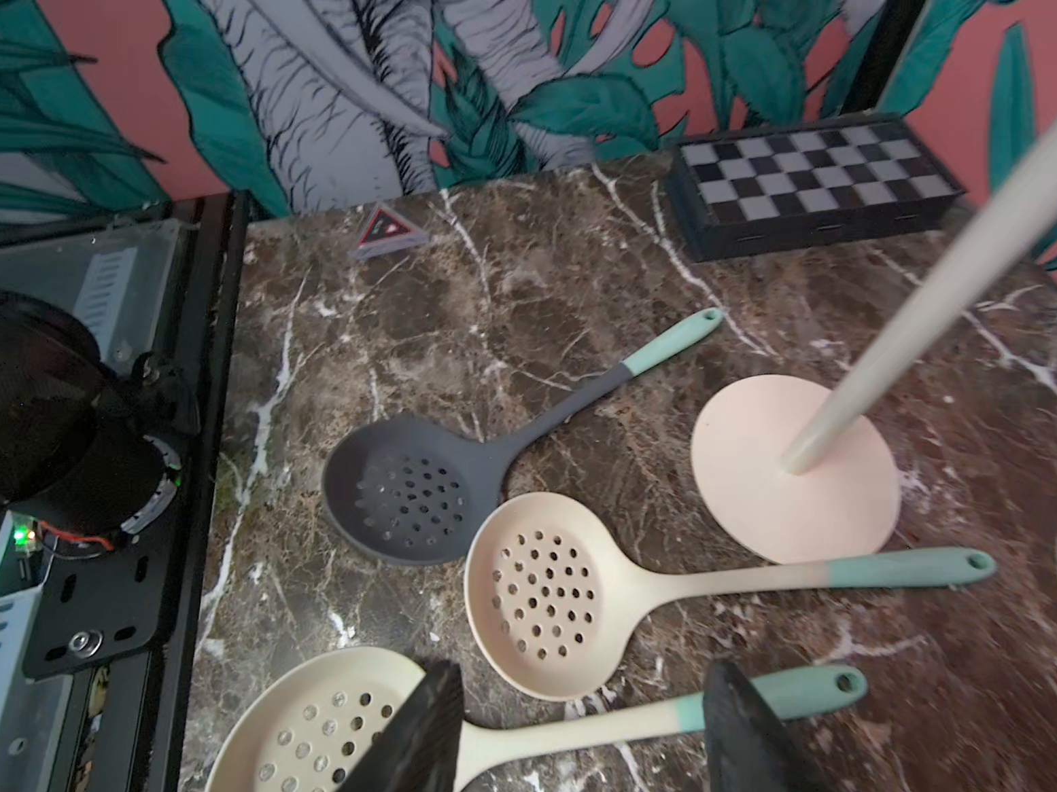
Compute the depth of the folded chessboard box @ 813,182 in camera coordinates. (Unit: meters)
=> ~0.416 meters
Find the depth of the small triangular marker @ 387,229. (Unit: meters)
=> ~0.429 meters
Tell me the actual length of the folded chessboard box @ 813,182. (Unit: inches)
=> ~10.1 inches
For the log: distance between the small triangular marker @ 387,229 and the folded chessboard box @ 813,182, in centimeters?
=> ~39.6 centimeters
